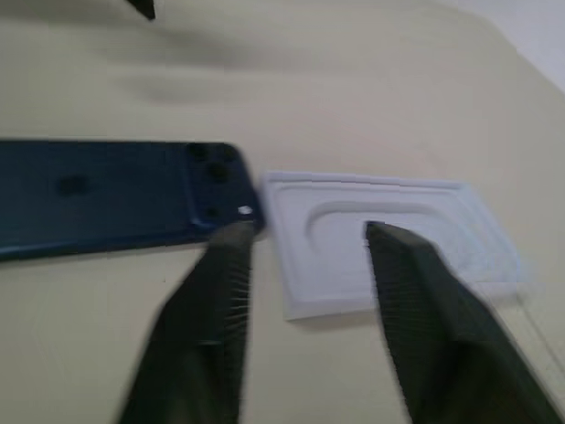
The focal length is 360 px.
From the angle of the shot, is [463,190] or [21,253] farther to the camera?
[463,190]

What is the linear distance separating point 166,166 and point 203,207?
0.122 feet

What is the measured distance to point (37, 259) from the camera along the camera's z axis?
177 mm

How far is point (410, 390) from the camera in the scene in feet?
0.230

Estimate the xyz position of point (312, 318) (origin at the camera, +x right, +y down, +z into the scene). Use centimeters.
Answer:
(1.4, 5.1, 17.4)

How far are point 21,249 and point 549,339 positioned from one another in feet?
0.987

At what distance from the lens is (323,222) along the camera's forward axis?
0.774ft

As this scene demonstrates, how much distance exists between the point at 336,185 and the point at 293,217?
0.048 meters

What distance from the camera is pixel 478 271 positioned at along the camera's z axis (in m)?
0.245

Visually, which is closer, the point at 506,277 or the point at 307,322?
the point at 307,322

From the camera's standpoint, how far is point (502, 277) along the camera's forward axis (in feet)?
0.811

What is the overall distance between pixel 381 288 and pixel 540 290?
22.7cm

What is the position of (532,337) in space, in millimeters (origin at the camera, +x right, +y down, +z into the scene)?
(154, 78, 223)

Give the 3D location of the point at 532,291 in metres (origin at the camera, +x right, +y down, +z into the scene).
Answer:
(0.170, 0.055, 0.246)

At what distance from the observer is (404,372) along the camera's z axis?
73 millimetres

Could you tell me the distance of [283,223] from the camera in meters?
0.228

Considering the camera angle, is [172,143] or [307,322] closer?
[307,322]

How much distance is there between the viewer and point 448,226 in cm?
26.7

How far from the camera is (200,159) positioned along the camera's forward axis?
230 millimetres

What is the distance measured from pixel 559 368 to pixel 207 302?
24.6 centimetres

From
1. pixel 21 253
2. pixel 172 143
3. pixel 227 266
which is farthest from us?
pixel 172 143

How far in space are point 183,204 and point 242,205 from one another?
0.035 metres

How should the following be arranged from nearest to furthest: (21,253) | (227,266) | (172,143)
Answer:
(227,266), (21,253), (172,143)
